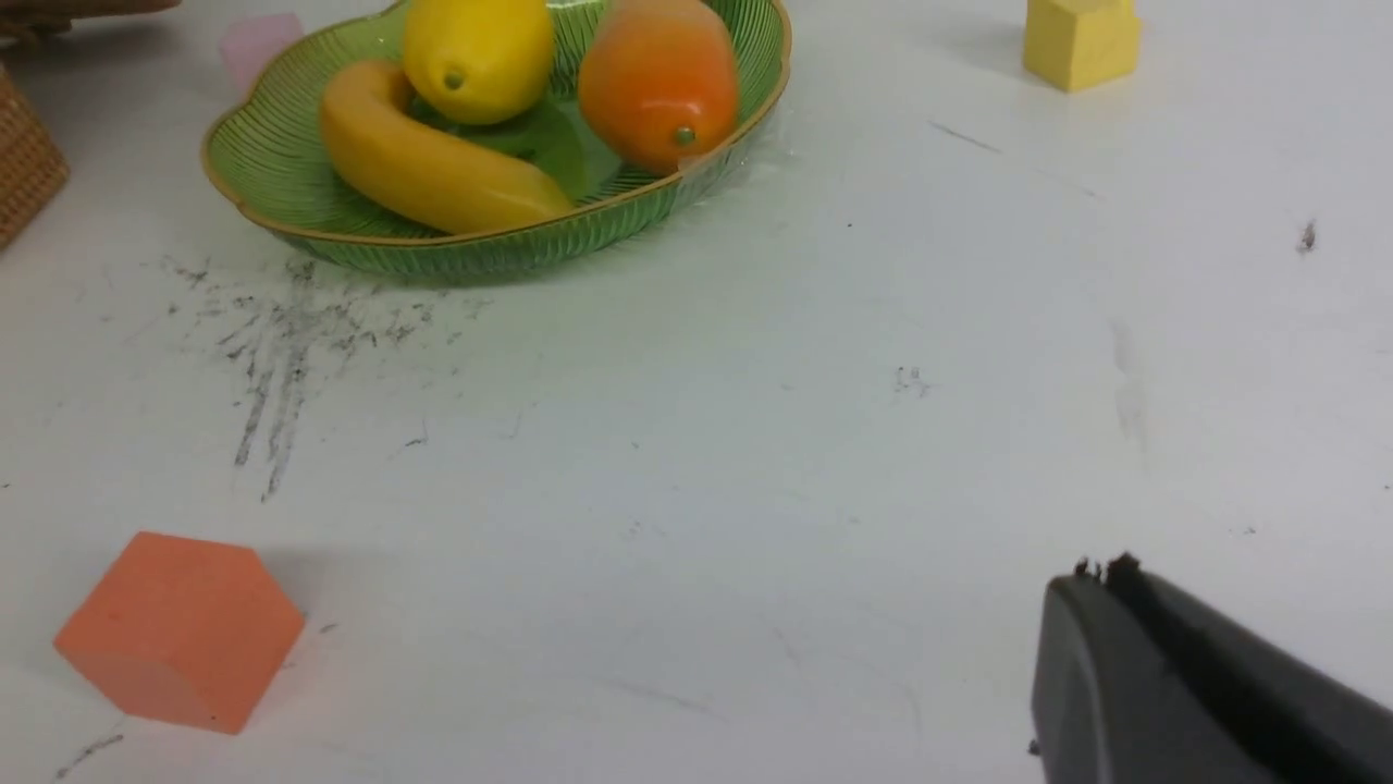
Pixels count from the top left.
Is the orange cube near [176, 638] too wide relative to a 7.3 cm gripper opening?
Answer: no
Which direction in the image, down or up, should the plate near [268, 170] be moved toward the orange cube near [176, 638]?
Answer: down
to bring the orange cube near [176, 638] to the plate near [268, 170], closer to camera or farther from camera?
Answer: farther
